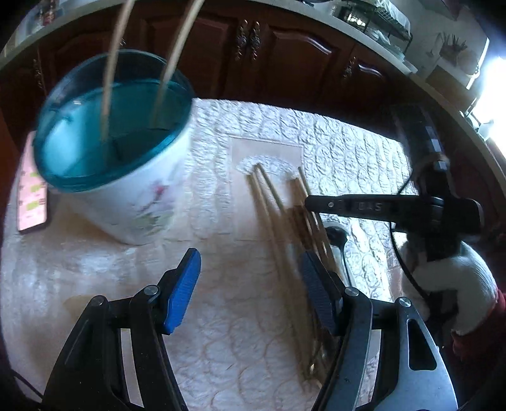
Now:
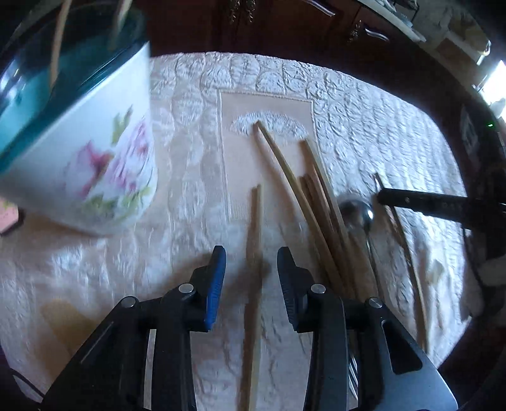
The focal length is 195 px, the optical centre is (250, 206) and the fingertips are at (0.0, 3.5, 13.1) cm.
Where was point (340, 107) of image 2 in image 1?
[326, 149]
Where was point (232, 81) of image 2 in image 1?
[240, 128]
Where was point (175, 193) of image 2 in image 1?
[194, 216]
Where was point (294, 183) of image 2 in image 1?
[284, 212]
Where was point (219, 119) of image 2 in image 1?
[229, 160]
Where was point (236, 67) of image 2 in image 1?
[243, 117]
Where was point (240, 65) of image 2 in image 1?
[247, 115]
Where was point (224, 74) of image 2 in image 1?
[234, 122]
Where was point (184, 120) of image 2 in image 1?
[202, 159]
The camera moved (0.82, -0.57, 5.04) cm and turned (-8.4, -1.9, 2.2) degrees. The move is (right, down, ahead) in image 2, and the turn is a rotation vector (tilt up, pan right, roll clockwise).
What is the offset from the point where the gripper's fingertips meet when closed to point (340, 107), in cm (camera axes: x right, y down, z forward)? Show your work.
In image 1: (326, 149)
Lens distortion: too large to triangulate
Estimated depth ~ 19.4 cm
Right of the camera ~ 10.8 cm
Down from the camera ~ -12.0 cm
From the fingertips = (right, down, depth) - fingertips = (10.8, -12.0, 19.4) - (0.0, 3.5, 13.1) = (10.8, -15.5, 6.3) cm
Between the fingers? no
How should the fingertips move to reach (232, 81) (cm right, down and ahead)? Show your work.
In image 1: (240, 128)
Lens distortion: too large to triangulate
Estimated depth ~ 16.5 cm
Right of the camera ~ -1.8 cm
Down from the camera ~ -12.5 cm
From the fingertips = (right, down, depth) - fingertips = (-1.8, -12.5, 16.5) - (0.0, 3.5, 13.1) = (-1.8, -16.0, 3.4) cm
Between the fingers? no
